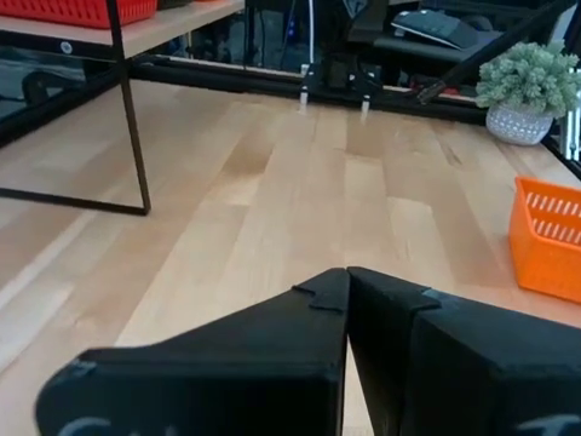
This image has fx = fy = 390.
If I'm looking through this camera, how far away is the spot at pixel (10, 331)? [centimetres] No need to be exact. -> approx. 25 cm
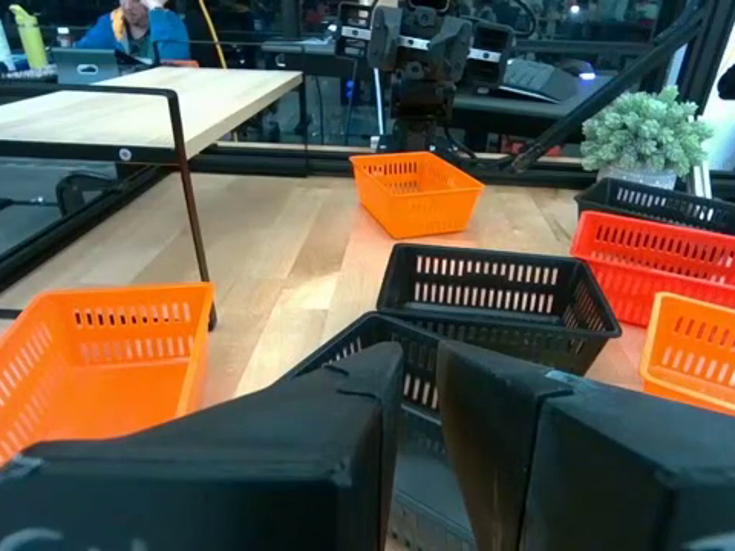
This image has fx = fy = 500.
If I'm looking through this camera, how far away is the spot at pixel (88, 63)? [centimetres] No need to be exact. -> approx. 186 cm
